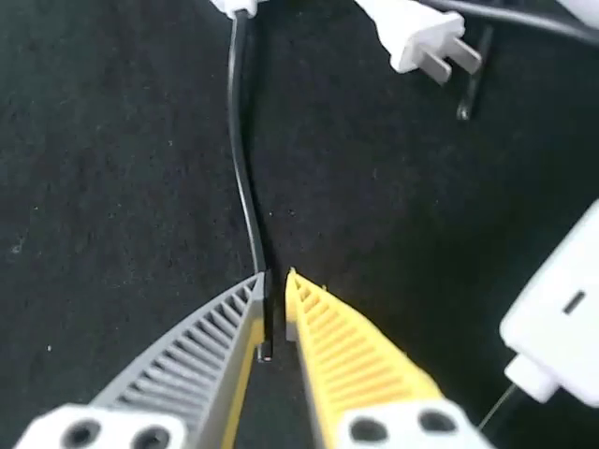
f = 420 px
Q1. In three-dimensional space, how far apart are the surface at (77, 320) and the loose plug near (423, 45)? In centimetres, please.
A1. 13.8 centimetres

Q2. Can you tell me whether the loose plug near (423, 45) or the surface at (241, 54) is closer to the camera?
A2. The loose plug near (423, 45)

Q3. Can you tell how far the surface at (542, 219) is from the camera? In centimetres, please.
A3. 10.0 centimetres

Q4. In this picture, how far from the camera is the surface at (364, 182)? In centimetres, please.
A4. 11.6 centimetres

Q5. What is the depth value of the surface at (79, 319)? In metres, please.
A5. 0.145 metres

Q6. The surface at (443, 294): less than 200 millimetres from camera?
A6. Yes

